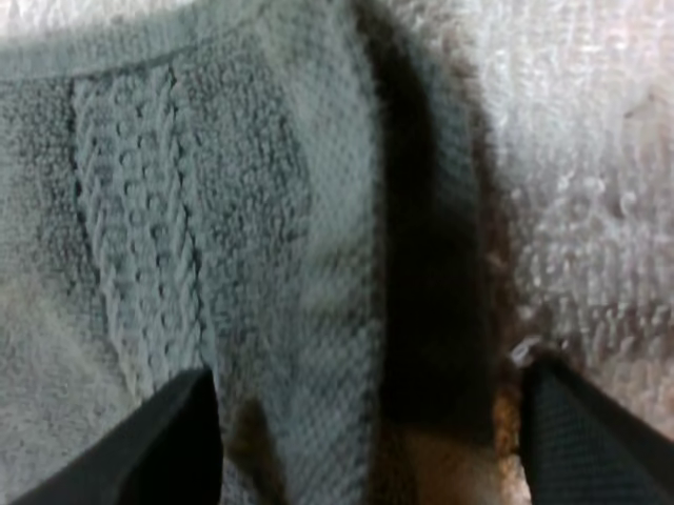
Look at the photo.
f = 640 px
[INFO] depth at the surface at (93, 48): 0.14 m
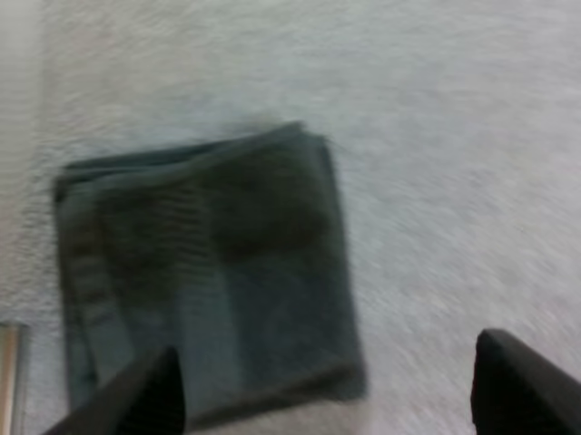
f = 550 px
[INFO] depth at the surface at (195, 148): 0.31 m
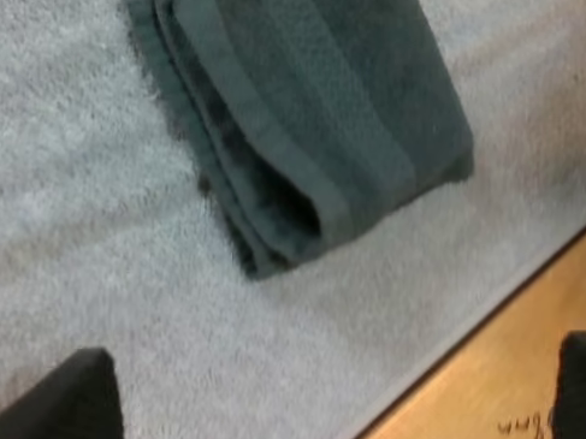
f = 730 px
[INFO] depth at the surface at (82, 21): 0.31 m
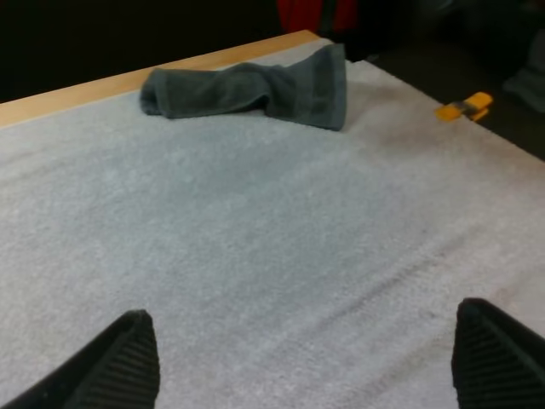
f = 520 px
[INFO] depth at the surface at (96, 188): 0.55 m
